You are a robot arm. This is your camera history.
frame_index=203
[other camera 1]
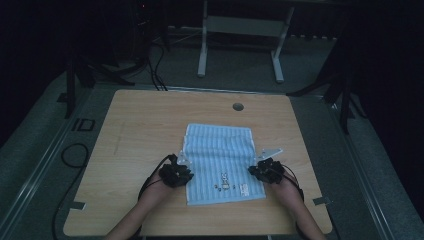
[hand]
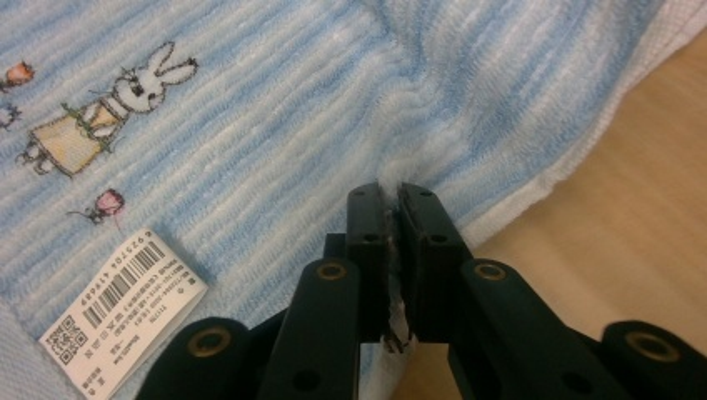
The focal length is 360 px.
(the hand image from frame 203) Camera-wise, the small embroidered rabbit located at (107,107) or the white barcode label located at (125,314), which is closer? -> the white barcode label
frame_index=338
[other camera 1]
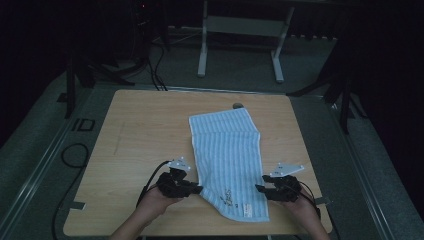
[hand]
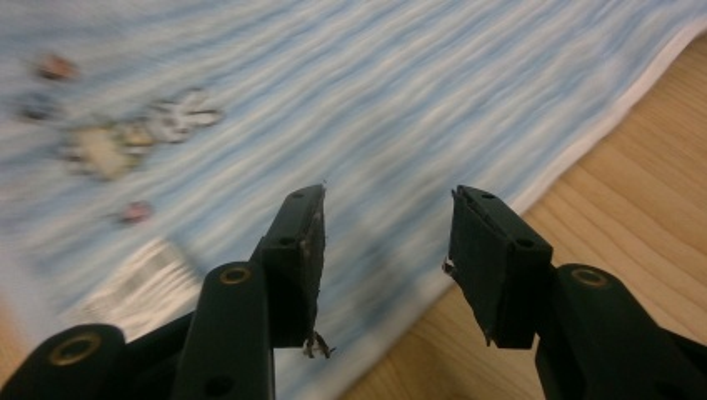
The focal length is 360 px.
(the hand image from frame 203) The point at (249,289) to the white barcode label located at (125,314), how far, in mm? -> 30 mm
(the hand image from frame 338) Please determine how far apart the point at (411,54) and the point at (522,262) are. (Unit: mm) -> 142 mm
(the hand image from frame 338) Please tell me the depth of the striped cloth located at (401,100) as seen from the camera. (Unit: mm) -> 173 mm
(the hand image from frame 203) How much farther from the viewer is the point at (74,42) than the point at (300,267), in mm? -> 23 mm
